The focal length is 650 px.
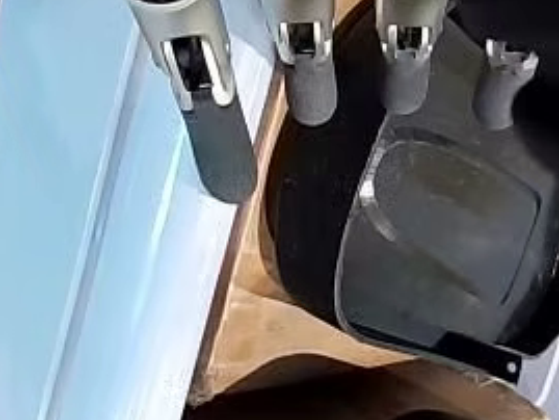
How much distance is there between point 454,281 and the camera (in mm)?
345

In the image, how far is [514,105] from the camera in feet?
0.242

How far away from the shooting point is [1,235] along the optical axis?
318 millimetres

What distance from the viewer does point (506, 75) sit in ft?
0.531

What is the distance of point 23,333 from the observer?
282 millimetres

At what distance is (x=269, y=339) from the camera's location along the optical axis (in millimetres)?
308

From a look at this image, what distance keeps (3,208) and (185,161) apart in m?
0.203

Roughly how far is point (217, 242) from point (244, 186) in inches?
0.67

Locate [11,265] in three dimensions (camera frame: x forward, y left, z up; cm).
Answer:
(30.2, 11.8, -2.5)

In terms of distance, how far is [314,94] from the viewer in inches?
6.44

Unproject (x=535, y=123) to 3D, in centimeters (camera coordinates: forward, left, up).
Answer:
(6.9, -2.8, 0.9)

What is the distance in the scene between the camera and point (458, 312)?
350 mm

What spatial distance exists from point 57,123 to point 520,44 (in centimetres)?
24.3

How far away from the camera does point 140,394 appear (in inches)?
6.03

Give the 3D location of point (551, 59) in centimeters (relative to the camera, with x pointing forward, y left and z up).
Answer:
(6.4, -2.7, 1.5)
